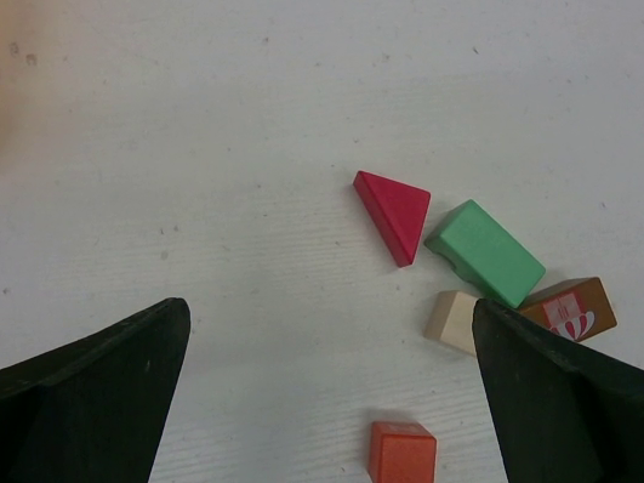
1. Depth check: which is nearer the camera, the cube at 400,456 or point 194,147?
Between the cube at 400,456 and point 194,147, the one closer to the camera is the cube at 400,456.
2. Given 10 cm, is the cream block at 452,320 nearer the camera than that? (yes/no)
no
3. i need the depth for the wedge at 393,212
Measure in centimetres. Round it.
The wedge at 393,212 appears at a camera distance of 26 cm.
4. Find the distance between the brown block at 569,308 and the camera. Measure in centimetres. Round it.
The brown block at 569,308 lies at roughly 25 cm from the camera.
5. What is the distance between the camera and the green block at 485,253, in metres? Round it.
The estimated depth of the green block at 485,253 from the camera is 0.26 m.
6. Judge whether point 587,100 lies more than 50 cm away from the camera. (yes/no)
no
